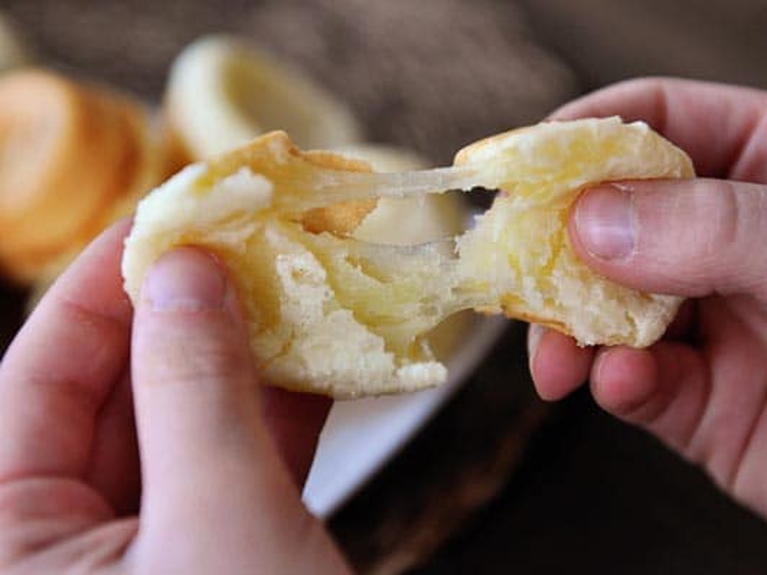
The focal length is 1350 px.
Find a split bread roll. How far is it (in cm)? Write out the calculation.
Pixel: (404, 287)
Endpoints: (123, 270), (689, 175)
Size in pixels = √((689 - 123)² + (270 - 175)²) = 574 px
Physical size ≈ 10.5 cm
Distance = focal length × physical size / size in pixels = 1350 × 10.5 / 574 = 24.7 cm
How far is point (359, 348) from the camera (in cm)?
24.9
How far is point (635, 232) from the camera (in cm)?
23.8
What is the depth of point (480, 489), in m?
0.379
